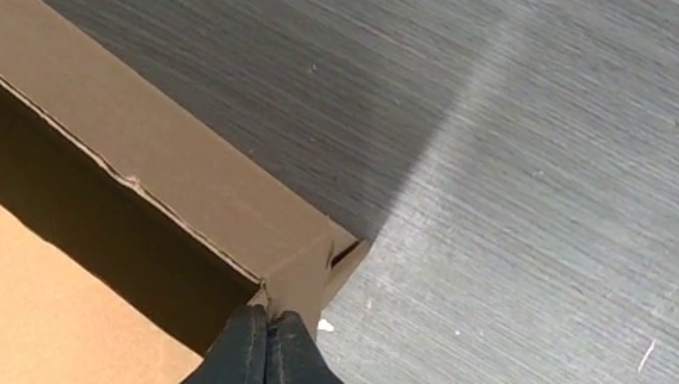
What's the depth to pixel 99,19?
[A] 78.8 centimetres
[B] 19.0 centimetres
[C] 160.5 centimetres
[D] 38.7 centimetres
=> D
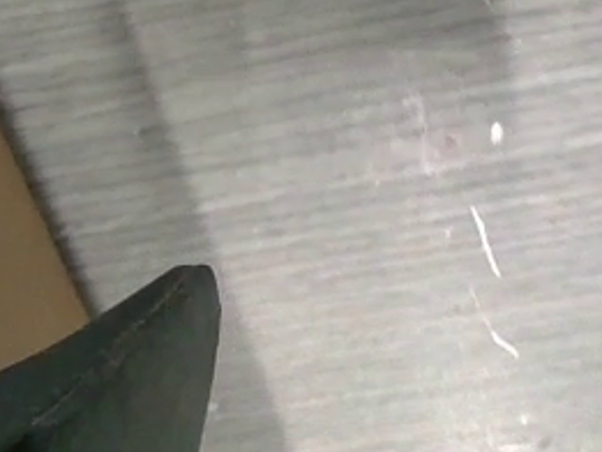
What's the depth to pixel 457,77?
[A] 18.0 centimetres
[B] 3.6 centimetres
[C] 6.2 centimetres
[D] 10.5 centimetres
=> A
